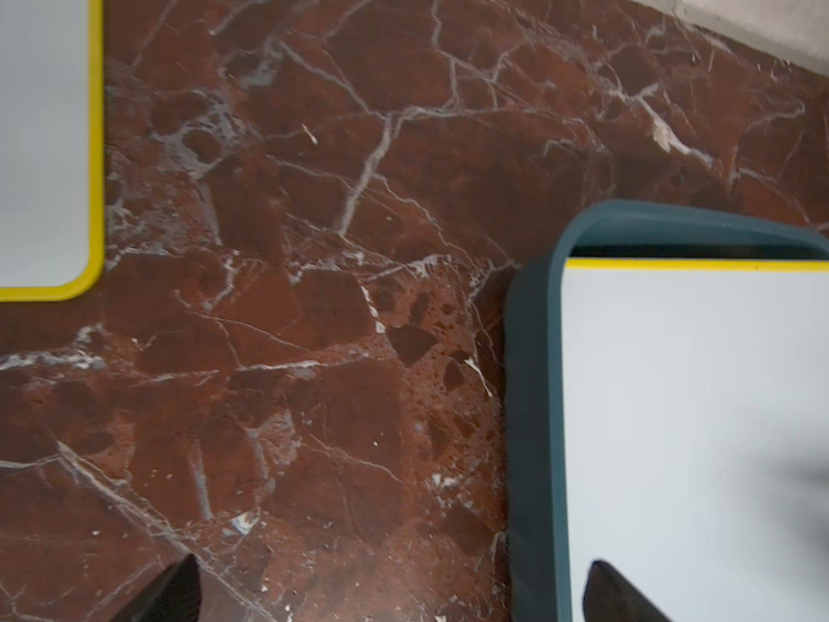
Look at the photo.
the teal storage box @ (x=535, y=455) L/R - Right
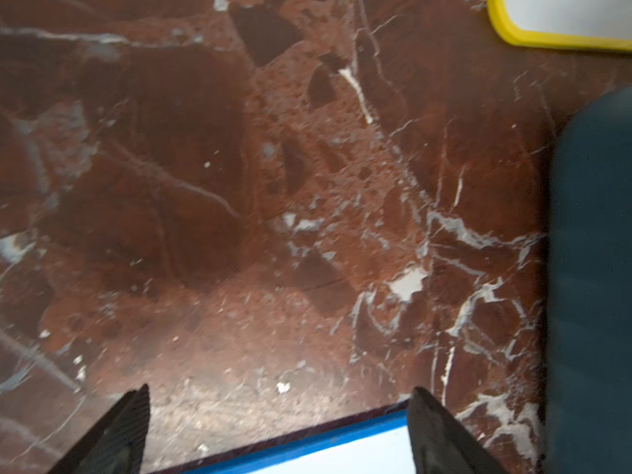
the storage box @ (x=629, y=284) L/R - Right
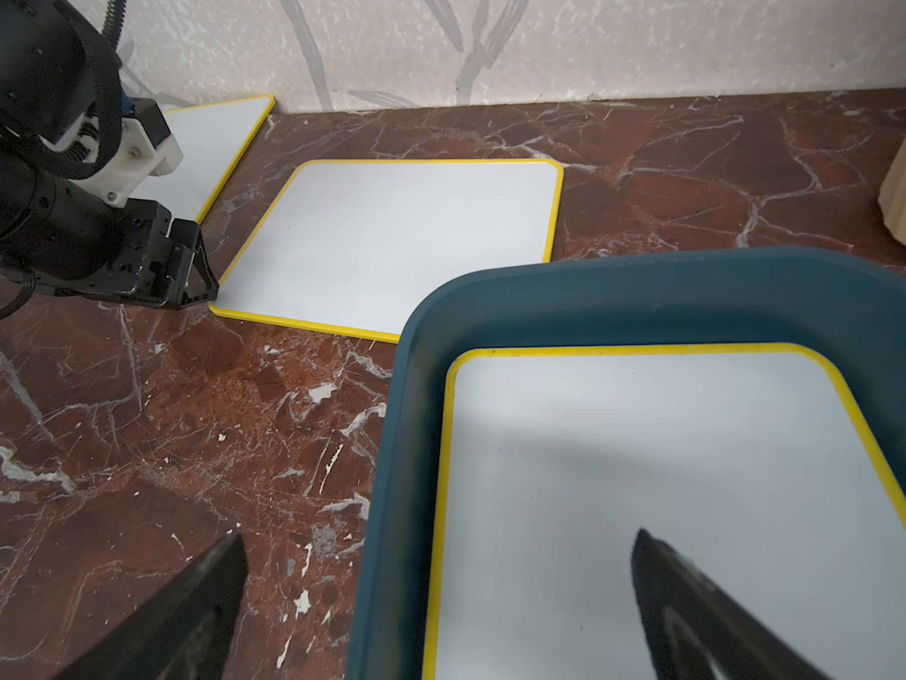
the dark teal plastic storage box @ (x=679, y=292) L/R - Right
